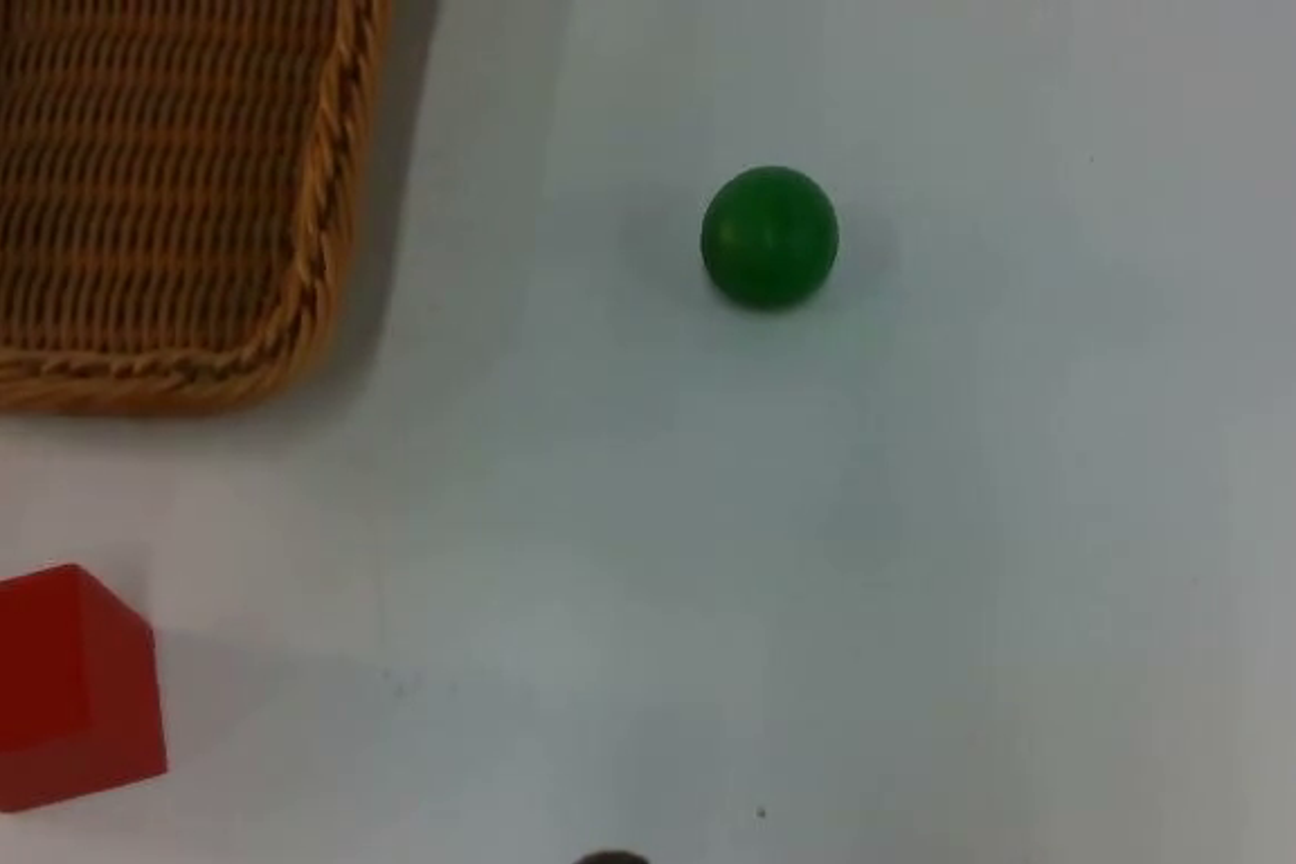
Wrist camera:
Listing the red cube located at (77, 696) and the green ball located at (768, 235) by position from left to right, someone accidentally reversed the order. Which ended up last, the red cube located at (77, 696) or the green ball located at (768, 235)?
The red cube
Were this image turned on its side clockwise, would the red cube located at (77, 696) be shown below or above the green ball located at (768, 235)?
Above
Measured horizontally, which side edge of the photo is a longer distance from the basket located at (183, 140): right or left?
Right
